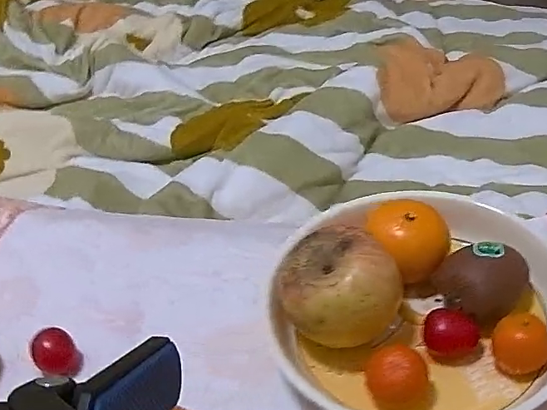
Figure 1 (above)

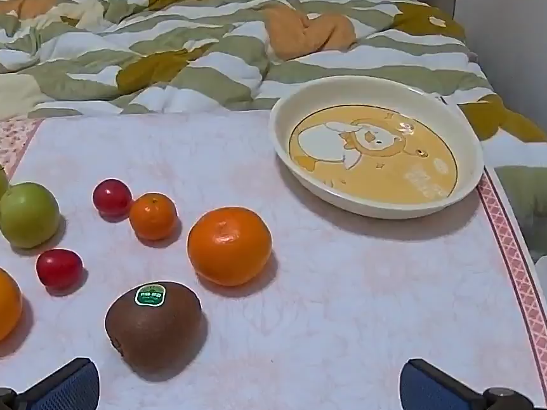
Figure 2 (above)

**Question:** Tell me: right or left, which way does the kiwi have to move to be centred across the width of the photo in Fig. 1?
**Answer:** Left

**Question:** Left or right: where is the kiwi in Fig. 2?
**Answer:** Left

